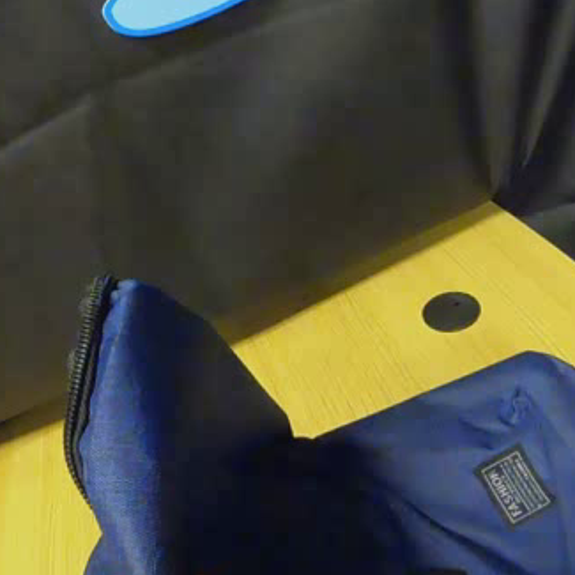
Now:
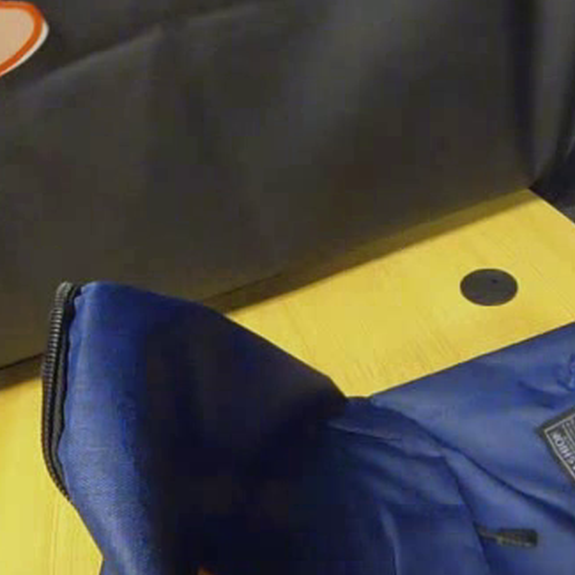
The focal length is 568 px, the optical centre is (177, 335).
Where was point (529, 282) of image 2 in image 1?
[491, 301]
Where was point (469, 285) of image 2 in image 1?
[431, 311]
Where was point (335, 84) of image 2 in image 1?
[271, 128]
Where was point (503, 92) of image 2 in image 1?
[448, 112]
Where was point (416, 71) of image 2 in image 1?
[353, 104]
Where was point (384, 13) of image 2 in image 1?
[312, 50]
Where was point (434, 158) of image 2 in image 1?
[383, 187]
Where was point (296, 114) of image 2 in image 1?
[235, 163]
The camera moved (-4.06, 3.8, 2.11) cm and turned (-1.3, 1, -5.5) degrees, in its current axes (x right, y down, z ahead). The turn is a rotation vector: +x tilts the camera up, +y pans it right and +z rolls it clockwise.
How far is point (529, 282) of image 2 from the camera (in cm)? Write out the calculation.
In image 1: (491, 301)
Lens distortion: too large to triangulate
Estimated depth ≈ 45.8 cm
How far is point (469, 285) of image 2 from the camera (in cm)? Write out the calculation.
In image 1: (431, 311)
Lens distortion: too large to triangulate
Estimated depth ≈ 48.4 cm
